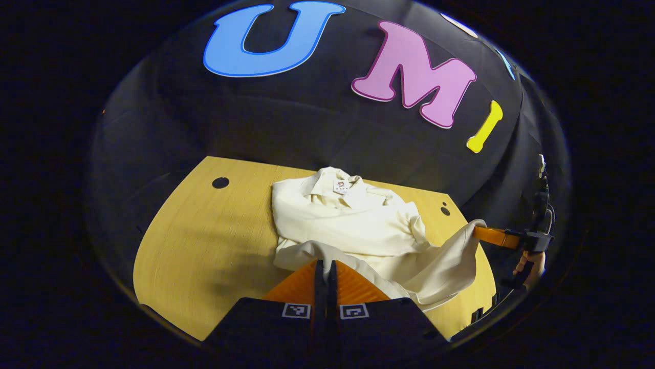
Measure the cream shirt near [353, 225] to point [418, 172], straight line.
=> They're about 43.2 centimetres apart.
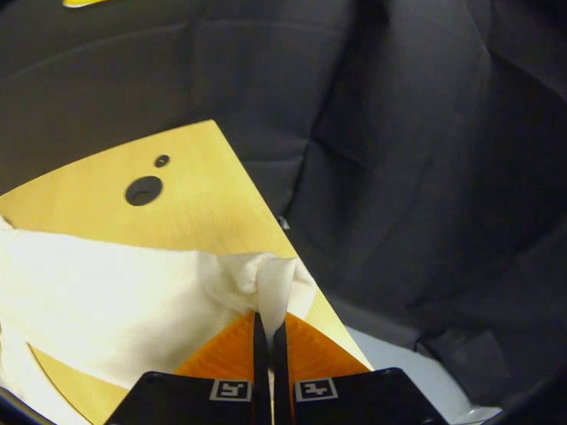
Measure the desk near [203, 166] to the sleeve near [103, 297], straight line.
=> They're about 22.2 centimetres apart.
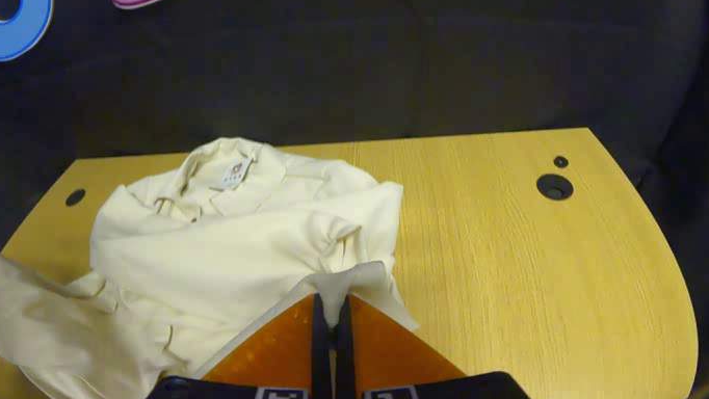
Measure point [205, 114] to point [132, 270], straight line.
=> They're about 29.6 centimetres apart.
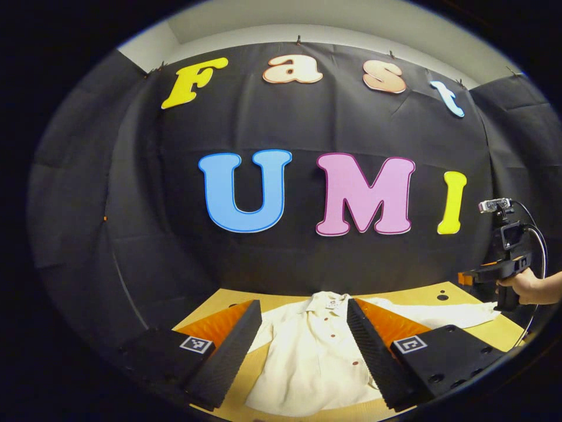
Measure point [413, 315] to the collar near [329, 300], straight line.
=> They're about 34.7 centimetres apart.
